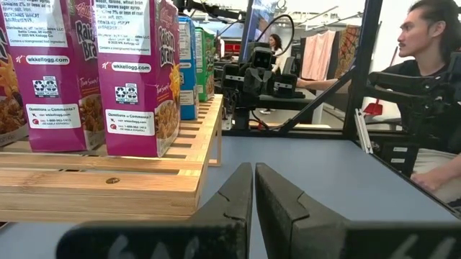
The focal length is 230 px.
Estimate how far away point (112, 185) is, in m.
0.142
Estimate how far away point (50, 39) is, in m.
0.153
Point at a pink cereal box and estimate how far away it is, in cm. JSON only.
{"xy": [137, 22], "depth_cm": 14.8}
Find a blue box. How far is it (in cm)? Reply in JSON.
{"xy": [189, 91], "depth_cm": 28.1}
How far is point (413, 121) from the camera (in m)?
0.763
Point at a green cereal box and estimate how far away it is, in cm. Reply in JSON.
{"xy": [204, 37], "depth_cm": 38.4}
